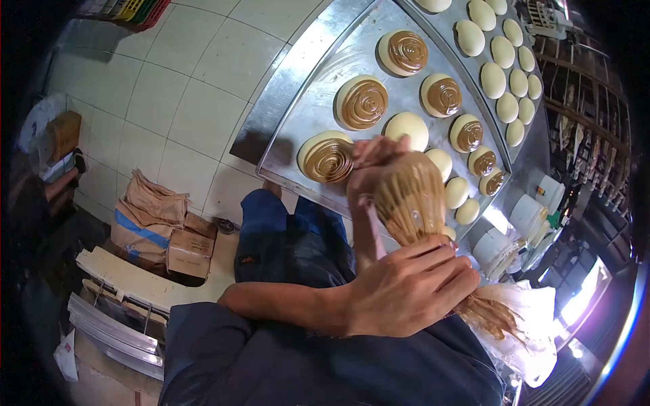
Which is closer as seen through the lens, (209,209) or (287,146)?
(287,146)

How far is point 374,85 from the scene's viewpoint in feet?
0.943

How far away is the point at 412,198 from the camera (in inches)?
7.21

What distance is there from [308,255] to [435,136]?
40.8cm

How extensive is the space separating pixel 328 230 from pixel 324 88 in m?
0.404

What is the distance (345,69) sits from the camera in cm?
30.5

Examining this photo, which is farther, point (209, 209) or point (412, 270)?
point (209, 209)

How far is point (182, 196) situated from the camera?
0.983 m

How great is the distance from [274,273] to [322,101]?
0.352 m

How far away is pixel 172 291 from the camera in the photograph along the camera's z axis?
642mm

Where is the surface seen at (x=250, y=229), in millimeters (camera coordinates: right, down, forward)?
(-206, 55, 533)

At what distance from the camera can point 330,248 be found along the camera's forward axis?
53.4 centimetres

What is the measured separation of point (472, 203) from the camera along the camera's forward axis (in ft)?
1.725

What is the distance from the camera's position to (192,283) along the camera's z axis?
2.570 feet

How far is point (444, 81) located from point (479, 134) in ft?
0.538

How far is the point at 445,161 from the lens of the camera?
419 mm

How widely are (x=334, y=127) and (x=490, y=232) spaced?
2.808ft

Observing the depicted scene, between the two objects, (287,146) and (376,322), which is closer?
(376,322)

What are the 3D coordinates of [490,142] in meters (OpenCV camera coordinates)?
(0.487, -0.200, 0.454)

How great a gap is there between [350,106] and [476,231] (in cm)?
78.7

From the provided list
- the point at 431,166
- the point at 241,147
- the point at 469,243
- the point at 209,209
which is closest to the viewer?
the point at 431,166

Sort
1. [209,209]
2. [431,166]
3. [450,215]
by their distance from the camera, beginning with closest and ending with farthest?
[431,166] < [450,215] < [209,209]

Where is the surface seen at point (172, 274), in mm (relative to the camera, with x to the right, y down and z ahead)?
(-733, 308, 743)
